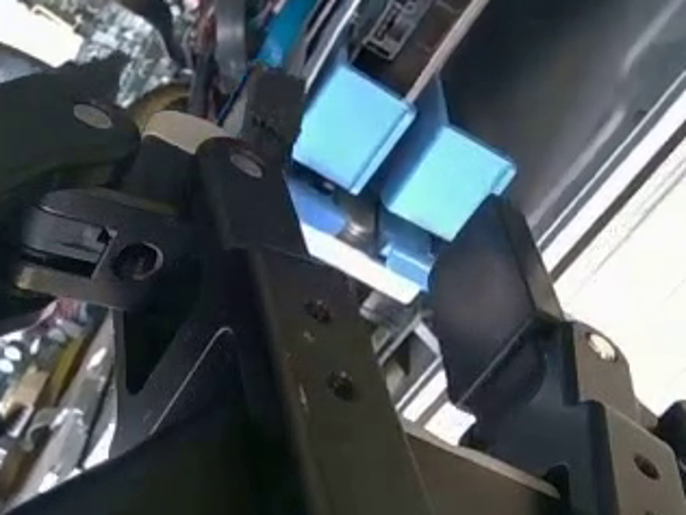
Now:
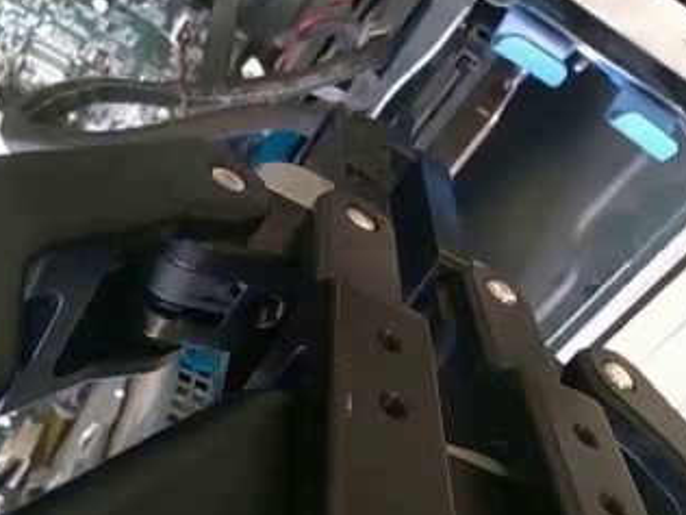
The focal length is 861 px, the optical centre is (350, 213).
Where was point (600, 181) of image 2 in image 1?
[643, 21]
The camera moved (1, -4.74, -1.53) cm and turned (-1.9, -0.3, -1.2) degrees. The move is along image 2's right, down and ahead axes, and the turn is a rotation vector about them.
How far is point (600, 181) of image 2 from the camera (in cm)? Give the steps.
Same point in image 1: (643, 21)
Lens distortion: small
With the camera's turn undone = (643, 21) rotated by (1.9, 0.3, 1.2) degrees = (655, -3)
Disparity in y = -3 − 181 = -184 px
Pixels from centre = -3 − 213 = -216 px
Depth = (focal length × move down − pixels from centre × move ahead) ÷ disparity = (861 × (-4.74) − (-216) × (-1.53)) ÷ (-184) = (-4081.14 − 330.48) ÷ (-184) = -4411.62 ÷ (-184) = 24.0 cm
